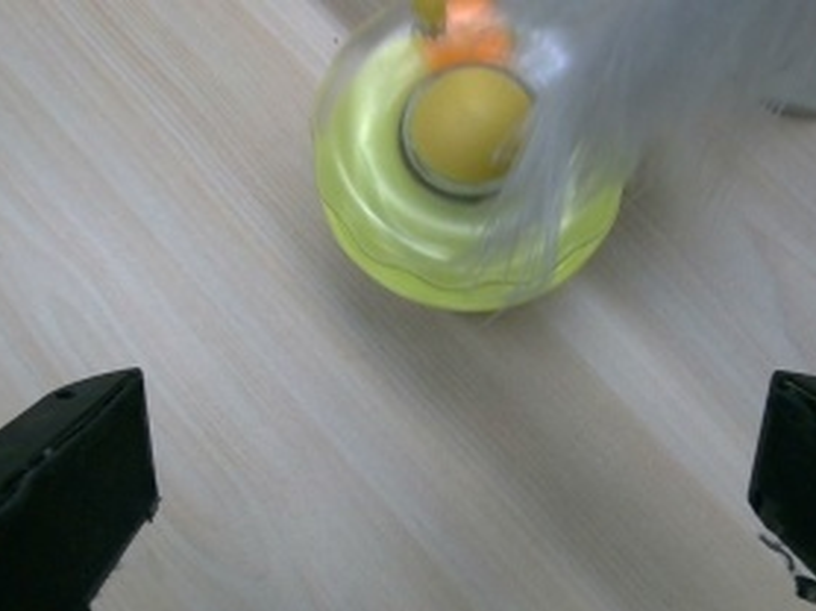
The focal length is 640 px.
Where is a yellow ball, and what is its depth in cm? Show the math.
Pixel: (468, 110)
Edge pixels: (444, 188), (480, 67)
Apparent span = sqrt((480 - 444)^2 + (188 - 67)^2) = 126 px
Real span: about 3.3 cm
Distance = focal length * real span / apparent span = 640 * 3.3 / 126 = 16.8 cm
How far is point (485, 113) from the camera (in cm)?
15.7
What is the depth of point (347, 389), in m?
0.216
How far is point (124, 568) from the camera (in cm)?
21.9
